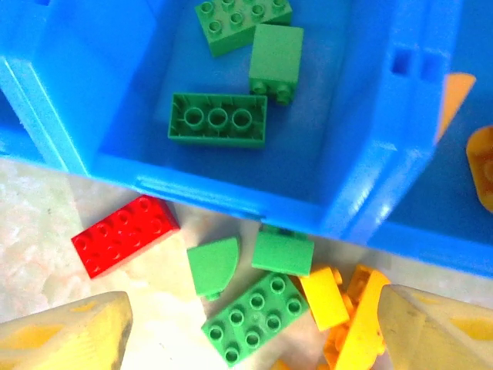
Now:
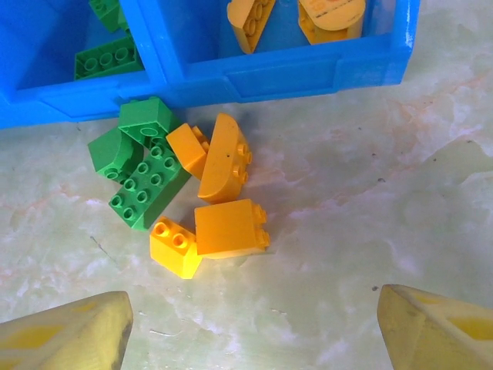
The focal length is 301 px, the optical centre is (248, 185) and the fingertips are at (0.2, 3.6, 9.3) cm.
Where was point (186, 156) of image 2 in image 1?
[325, 315]
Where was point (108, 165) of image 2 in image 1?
[216, 289]
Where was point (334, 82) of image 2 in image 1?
out of view
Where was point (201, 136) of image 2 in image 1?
[341, 285]
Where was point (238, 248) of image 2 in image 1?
out of view
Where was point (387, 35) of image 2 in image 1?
out of view
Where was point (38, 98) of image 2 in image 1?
[133, 179]
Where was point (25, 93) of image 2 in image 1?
[112, 163]
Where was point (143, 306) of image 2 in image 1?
out of view
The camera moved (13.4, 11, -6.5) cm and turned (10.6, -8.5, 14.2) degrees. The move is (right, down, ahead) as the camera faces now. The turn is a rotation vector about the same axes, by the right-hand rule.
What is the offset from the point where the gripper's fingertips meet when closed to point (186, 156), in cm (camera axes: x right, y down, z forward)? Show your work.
Match in image 1: (325, 315)
Lens distortion: small
Without the rotation = (325, 315) rotated by (-10.6, 8.5, -14.2) degrees = (429, 364)
Parallax in x = 429 - 186 = 243 px
Pixels from centre = 429 - 248 = 181 px
Depth = (focal length · move right - pixels from centre · move ahead) / parallax = (301 · 13.4 - 181 · (-6.5)) / 243 = (4033.4 - (-1176.5)) / 243 = 5209.9 / 243 = 21.4 cm
Right of the camera = (x - centre x) · depth / focal length = (186 - 248) · 21.4 / 301 = -4.4 cm
Down from the camera = (y - centre y) · depth / focal length = (156 - 185) · 21.4 / 301 = -2.1 cm
Offset = (right, down, depth) - fingertips = (-4.4, -2.1, 21.4) - (0.2, 3.6, 9.3) = (-4.6, -5.7, 12.1) cm
Between the fingers? no
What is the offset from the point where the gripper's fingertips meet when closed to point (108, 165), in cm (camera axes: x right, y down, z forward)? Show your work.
Match in image 1: (216, 289)
Lens distortion: small
Without the rotation = (216, 289) rotated by (-10.6, 8.5, -14.2) degrees = (296, 356)
Parallax in y = 356 - 165 = 191 px
Pixels from centre = 356 - 185 = 171 px
Depth = (focal length · move down - pixels from centre · move ahead) / parallax = (301 · 11 - 171 · (-6.5)) / 191 = (3311 - (-1111.5)) / 191 = 4422.5 / 191 = 23.2 cm
Right of the camera ≈ -10.9 cm
Down from the camera ≈ -1.6 cm
Offset = (right, down, depth) - fingertips = (-10.9, -1.6, 23.2) - (0.2, 3.6, 9.3) = (-11.1, -5.2, 13.9) cm
Between the fingers? no
